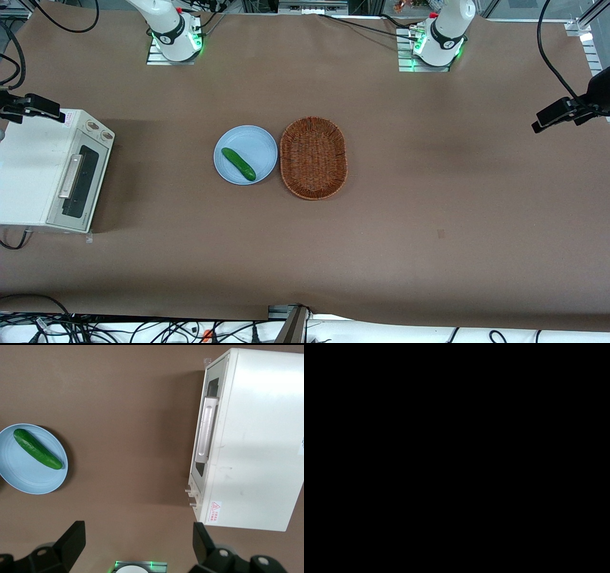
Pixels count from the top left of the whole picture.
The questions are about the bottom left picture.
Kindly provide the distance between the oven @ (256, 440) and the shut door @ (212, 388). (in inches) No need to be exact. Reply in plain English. Taking depth into account, the oven @ (256, 440) and the shut door @ (212, 388) are 6 inches apart.
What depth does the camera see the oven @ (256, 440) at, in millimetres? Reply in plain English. The depth of the oven @ (256, 440) is 349 millimetres.
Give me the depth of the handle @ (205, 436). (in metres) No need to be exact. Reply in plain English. The handle @ (205, 436) has a depth from the camera of 0.37 metres.
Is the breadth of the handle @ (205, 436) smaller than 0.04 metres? Yes
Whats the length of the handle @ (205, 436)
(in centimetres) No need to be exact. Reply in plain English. Lengthwise, the handle @ (205, 436) comes in at around 13 centimetres.
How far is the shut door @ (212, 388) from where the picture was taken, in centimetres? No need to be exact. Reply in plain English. The range from the camera to the shut door @ (212, 388) is 41 centimetres.
